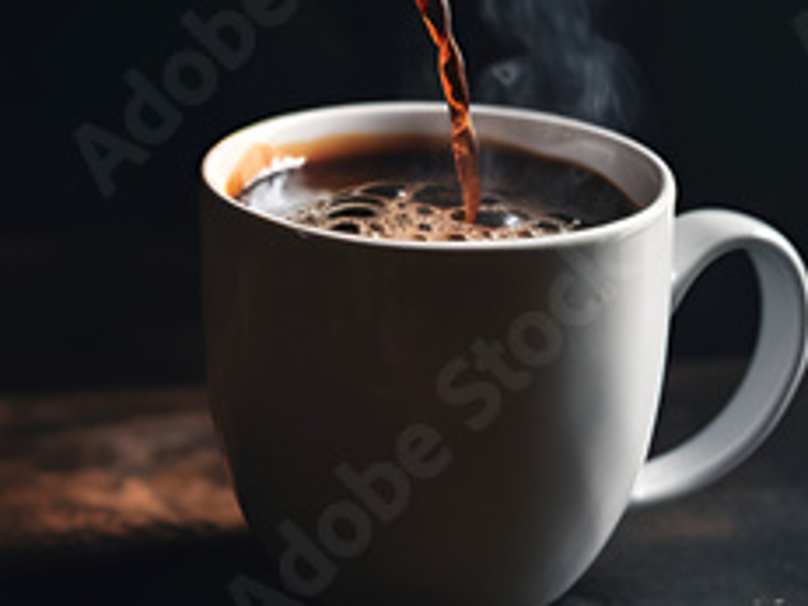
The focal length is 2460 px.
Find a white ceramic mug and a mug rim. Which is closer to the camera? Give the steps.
White ceramic mug: at (463, 376), depth ≈ 43.4 cm
Mug rim: at (480, 113), depth ≈ 50.8 cm
Depths: 43.4 < 50.8
Closer to the camera: white ceramic mug
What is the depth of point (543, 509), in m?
0.447
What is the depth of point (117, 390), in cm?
56.8
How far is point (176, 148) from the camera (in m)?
0.567
